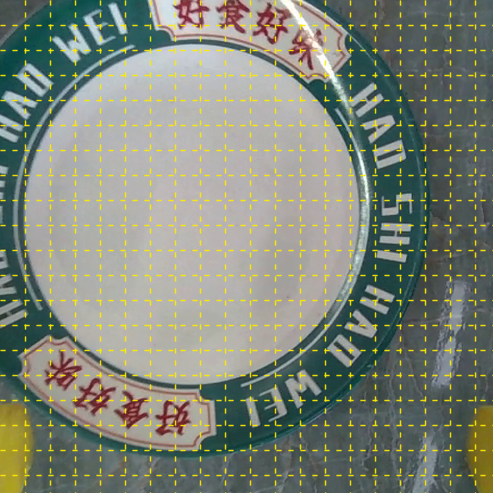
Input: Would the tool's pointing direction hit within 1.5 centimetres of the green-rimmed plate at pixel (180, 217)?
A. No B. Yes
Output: A. No
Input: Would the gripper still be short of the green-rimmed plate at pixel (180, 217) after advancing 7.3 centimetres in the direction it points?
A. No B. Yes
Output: B. Yes
